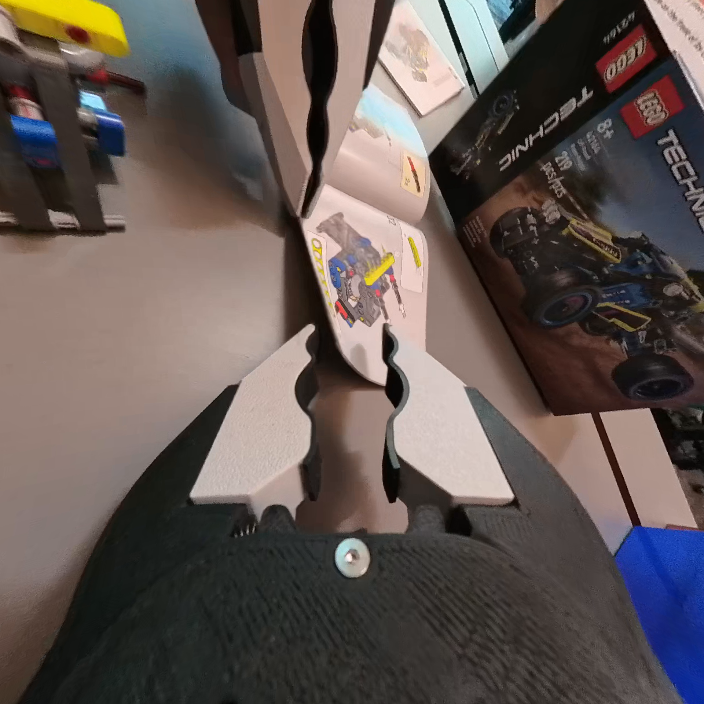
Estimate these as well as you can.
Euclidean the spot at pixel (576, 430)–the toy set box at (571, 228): 19.0 cm.
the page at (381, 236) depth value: 19.9 cm.
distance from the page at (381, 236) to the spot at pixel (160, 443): 17.0 cm.
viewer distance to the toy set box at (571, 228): 20.3 cm.
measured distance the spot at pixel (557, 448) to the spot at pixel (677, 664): 13.0 cm.
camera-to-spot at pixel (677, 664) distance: 15.9 cm.
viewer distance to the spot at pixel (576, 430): 28.3 cm.
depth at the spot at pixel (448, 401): 8.7 cm.
